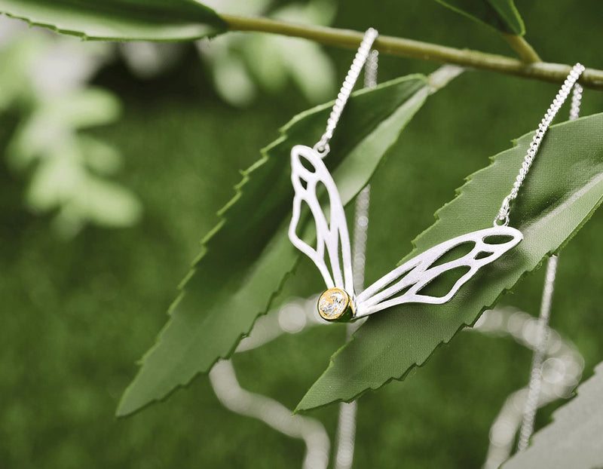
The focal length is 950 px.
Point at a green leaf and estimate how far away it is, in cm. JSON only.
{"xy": [265, 239], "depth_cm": 13.7}
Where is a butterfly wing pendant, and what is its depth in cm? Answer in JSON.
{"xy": [397, 278], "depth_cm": 12.6}
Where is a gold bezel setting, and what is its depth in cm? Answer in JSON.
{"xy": [335, 305], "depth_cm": 12.8}
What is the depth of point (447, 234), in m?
0.122
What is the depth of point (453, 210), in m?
0.122
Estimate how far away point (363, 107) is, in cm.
13.8
